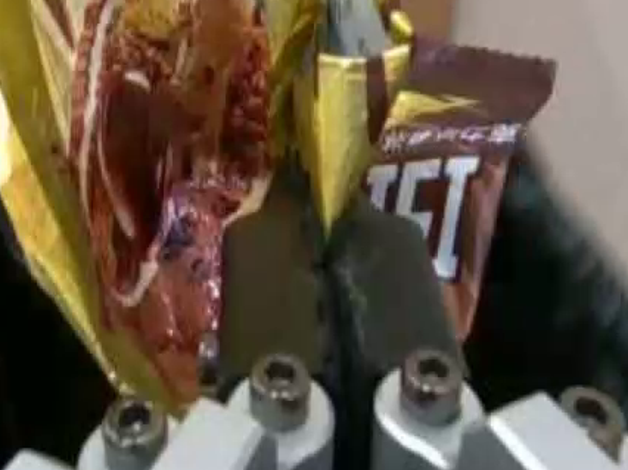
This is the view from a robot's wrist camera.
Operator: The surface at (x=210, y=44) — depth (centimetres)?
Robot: 14.4
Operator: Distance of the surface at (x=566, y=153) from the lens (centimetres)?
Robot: 72.9
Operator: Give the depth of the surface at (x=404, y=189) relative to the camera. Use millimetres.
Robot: 148
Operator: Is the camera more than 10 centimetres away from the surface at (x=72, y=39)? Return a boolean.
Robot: True
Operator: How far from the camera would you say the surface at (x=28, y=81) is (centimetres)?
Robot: 13.7
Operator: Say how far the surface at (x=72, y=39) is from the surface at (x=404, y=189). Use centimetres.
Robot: 7.1
